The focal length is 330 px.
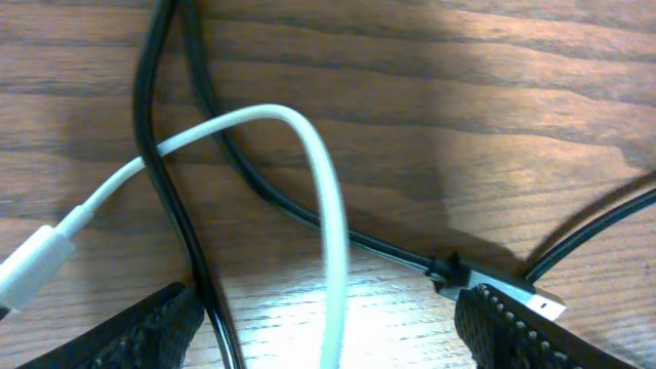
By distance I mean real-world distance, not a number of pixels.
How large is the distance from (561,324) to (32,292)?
162 mm

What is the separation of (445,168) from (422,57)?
0.033 m

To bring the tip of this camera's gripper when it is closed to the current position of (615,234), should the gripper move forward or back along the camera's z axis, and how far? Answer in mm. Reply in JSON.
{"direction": "forward", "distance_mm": 22}

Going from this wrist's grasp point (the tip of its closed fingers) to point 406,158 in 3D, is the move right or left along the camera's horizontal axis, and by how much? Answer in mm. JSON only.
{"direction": "right", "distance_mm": 23}

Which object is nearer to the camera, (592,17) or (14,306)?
(14,306)

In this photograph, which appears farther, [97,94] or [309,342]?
[309,342]

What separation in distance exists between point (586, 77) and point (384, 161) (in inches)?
2.81

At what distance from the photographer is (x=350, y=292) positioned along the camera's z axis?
0.339 feet

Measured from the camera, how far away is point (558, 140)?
0.350 ft

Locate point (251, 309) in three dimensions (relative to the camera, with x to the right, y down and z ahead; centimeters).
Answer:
(-2.4, 3.7, 9.9)

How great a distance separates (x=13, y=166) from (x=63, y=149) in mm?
12

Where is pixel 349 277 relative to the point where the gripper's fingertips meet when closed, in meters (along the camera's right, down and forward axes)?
(0.006, -0.005, 0.007)

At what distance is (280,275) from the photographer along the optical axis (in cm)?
9.9

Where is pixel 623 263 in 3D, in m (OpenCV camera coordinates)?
(0.106, 0.029, 0.120)

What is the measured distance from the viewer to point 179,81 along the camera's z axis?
0.281ft

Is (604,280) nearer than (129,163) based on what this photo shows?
No

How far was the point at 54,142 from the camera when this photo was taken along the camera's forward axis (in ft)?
0.273

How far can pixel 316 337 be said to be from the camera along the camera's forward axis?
10.4 cm

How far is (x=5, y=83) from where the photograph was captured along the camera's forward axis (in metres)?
0.080

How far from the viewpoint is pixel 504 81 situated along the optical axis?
10.0 centimetres

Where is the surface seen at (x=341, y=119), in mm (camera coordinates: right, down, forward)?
(3, -19, 94)

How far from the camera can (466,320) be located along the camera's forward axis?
0.097 metres

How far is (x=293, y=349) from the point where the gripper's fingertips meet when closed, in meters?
0.022

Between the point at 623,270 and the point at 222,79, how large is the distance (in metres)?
0.151

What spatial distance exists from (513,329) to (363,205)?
4.8cm
